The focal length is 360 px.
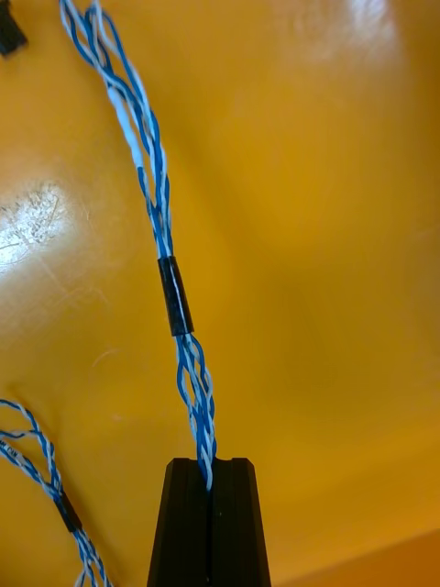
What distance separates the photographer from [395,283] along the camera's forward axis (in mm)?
119

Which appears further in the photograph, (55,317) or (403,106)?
(55,317)

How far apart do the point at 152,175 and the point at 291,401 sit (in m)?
0.094

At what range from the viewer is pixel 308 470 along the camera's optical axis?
14.8cm

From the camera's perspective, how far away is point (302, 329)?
0.414ft

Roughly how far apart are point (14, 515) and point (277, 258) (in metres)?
0.162

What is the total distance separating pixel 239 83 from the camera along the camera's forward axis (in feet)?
0.330

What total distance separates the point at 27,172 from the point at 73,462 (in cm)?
11.4

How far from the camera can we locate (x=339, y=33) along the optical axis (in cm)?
9.6

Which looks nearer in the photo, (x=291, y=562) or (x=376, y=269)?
(x=376, y=269)

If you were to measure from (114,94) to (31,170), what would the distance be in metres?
0.034

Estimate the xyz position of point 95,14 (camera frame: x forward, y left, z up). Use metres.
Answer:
(0.093, 0.030, 0.073)

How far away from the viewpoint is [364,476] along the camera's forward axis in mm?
149

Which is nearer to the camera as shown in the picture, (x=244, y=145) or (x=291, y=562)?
(x=244, y=145)

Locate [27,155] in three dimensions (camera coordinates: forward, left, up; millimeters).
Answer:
(107, 55, 41)

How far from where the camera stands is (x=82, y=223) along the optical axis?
0.375ft

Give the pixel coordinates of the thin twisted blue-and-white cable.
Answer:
[174, 306]

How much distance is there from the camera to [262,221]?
11.4cm
